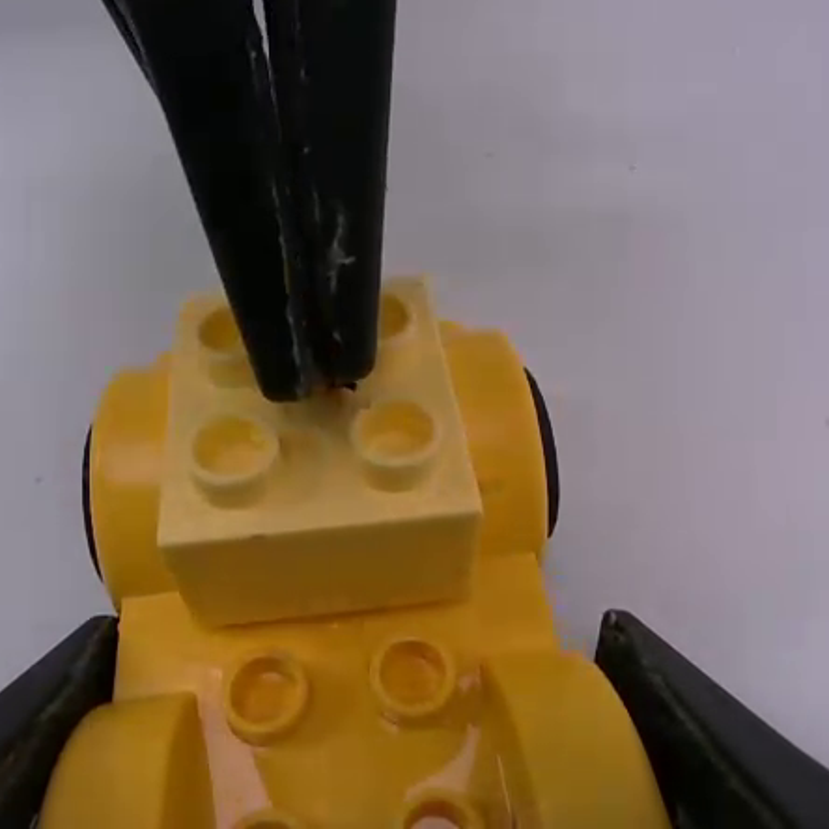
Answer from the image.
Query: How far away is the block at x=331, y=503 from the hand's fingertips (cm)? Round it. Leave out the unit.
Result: 3
